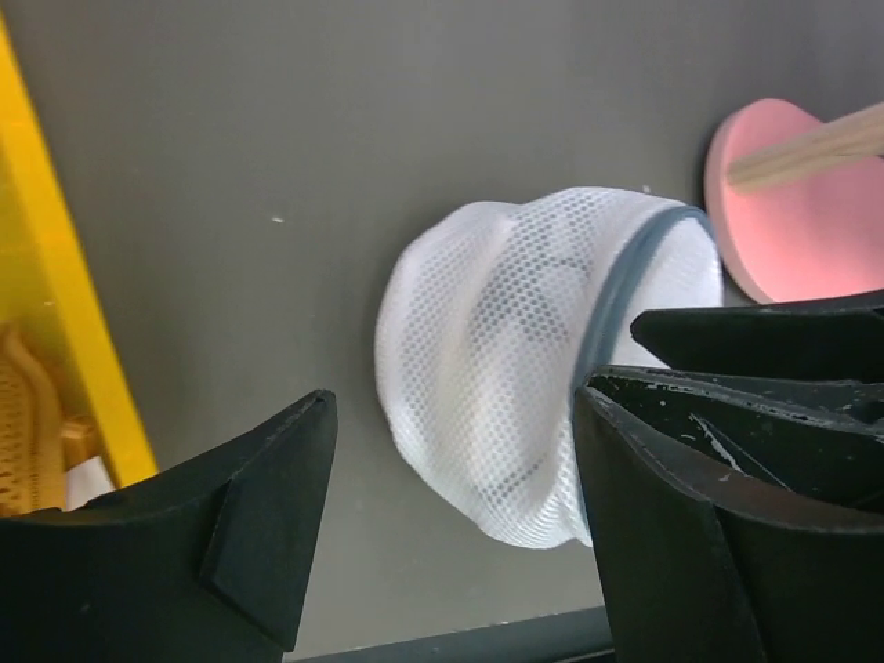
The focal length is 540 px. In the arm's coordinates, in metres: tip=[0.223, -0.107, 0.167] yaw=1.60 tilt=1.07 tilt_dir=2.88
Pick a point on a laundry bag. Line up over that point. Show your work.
Laundry bag: at (511, 300)
Spot straight below the gripper: (317, 402)
Gap right in the picture: about 0.063 m
Gap up in the picture: about 0.045 m
Picture right, in the arm's axes = (cos(yaw), sin(yaw)) = (cos(1.60), sin(1.60)) = (-0.029, 1.000)
Picture up, in the arm's axes = (-sin(yaw), cos(yaw)) = (-1.000, -0.029)
Move = gap right * picture right + gap up * picture up = 0.063 * (-0.029, 1.000) + 0.045 * (-1.000, -0.029) = (-0.047, 0.062) m
Target = tip + move = (0.223, -0.107) + (-0.047, 0.062) = (0.176, -0.045) m
Distance to move = sqrt((-0.047)^2 + 0.062^2) = 0.078 m
Lined up already (within 0.02 m)? 0.078 >= 0.02, so no
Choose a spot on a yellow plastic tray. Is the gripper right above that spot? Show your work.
Yellow plastic tray: at (47, 293)
Spot straight below the gripper: (317, 402)
Gap right in the picture: about -0.111 m
Gap up in the picture: about 0.037 m
Picture right, in the arm's axes = (cos(yaw), sin(yaw)) = (cos(1.60), sin(1.60)) = (-0.029, 1.000)
Picture up, in the arm's axes = (-sin(yaw), cos(yaw)) = (-1.000, -0.029)
Move = gap right * picture right + gap up * picture up = -0.111 * (-0.029, 1.000) + 0.037 * (-1.000, -0.029) = (-0.034, -0.112) m
Target = tip + move = (0.223, -0.107) + (-0.034, -0.112) = (0.189, -0.219) m
Distance to move = sqrt((-0.034)^2 + (-0.112)^2) = 0.117 m
Lined up (within 0.02 m)? 0.117 >= 0.02, so no
